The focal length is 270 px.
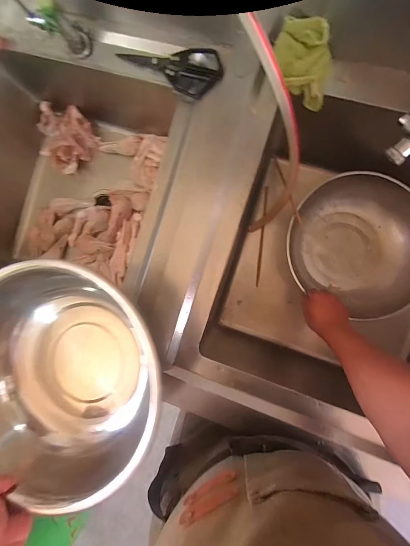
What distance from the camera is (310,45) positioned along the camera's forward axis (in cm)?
41.1

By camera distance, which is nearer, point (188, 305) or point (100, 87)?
point (188, 305)

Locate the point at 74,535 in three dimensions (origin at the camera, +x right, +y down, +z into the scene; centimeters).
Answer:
(-58.8, 118.6, 121.4)

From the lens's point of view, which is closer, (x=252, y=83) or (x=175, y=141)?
(x=252, y=83)

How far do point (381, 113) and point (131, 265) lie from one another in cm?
59.5

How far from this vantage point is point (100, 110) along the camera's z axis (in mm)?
809

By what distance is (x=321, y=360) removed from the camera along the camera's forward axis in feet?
2.26

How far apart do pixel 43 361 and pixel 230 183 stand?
1.571 feet

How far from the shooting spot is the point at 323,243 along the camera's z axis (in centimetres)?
72.6

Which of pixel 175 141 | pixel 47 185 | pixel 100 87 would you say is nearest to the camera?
pixel 175 141

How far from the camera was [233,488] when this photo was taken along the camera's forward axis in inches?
11.12

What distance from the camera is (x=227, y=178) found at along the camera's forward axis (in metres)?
0.48

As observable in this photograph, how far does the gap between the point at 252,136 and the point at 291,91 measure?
3.76 inches

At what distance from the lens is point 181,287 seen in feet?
1.60

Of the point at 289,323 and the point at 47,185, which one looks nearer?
the point at 289,323

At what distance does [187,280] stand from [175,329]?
0.310 feet

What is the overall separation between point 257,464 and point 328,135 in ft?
2.26

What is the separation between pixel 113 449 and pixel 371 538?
0.35m

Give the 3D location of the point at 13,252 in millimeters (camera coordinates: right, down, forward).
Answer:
(-593, -62, 830)

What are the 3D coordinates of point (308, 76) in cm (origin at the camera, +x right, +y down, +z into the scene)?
(15.9, -30.3, 41.3)

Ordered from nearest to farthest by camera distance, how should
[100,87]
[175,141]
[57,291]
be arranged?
[57,291] → [175,141] → [100,87]

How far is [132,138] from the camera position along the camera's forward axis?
0.75 metres

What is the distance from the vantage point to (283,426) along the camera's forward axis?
0.47m
